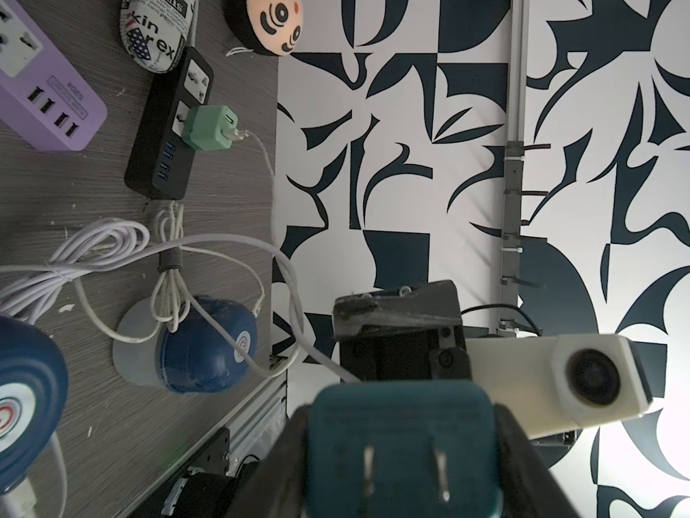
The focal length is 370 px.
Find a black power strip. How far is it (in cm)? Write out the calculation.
Pixel: (161, 155)
Edges: (151, 198), (189, 46)
Apparent size = √((189 - 151)² + (198 - 46)²) = 157 px
Physical size ≈ 16.1 cm
Depth = focal length · physical size / apparent size = 370 · 16.1 / 157 = 37.9 cm
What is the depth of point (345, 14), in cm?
75.0
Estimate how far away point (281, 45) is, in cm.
54.3
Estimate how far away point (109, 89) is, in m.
0.344
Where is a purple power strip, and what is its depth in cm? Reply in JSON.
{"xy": [18, 79], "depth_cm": 24.3}
